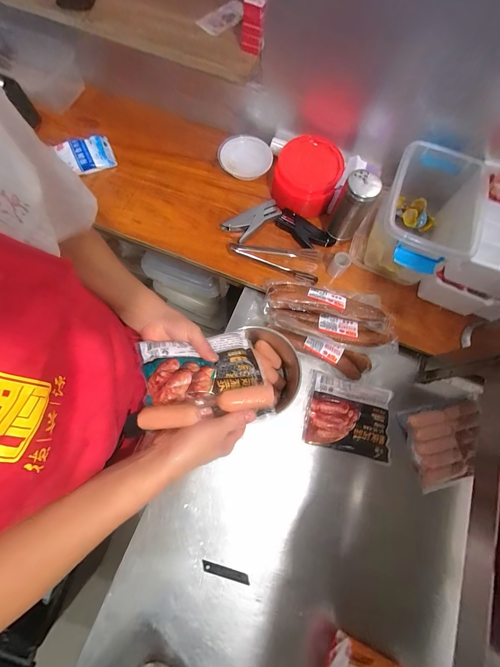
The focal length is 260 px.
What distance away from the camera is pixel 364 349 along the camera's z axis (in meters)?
0.572

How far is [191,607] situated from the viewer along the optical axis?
0.474 metres

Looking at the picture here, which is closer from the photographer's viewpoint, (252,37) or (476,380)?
(252,37)

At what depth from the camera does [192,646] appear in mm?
458

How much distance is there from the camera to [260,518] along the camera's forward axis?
521 millimetres

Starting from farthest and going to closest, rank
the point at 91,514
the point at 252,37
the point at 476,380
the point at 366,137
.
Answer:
the point at 366,137 → the point at 476,380 → the point at 252,37 → the point at 91,514

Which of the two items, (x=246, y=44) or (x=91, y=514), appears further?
(x=246, y=44)

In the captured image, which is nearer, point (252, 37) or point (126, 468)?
point (126, 468)

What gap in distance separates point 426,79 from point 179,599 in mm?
1082

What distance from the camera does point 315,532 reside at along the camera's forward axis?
0.535 meters

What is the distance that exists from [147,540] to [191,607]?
137 millimetres

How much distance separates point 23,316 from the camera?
184mm

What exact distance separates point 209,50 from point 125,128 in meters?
0.327

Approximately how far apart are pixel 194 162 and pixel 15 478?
0.781m

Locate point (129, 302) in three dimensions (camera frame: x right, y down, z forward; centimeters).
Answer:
(-18.4, -4.8, 40.5)

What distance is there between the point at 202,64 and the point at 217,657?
112.2 cm

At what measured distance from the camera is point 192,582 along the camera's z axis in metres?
0.486

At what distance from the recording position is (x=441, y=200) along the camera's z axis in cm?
66.7

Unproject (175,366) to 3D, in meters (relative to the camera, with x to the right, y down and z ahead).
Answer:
(-0.107, 0.047, 0.383)

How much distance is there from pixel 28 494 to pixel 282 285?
1.727ft

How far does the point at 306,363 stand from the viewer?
608 millimetres

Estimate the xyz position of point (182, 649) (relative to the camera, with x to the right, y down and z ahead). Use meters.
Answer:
(-0.116, 0.543, 0.455)

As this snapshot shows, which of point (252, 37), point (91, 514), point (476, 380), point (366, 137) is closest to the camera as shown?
point (91, 514)
